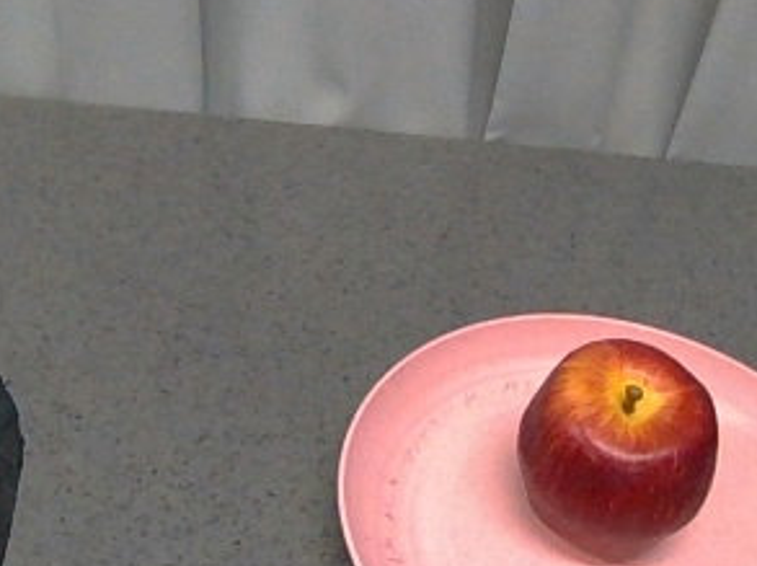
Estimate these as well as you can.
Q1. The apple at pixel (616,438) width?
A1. 8.2 cm.

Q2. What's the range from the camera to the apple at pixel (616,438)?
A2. 39.2 cm.

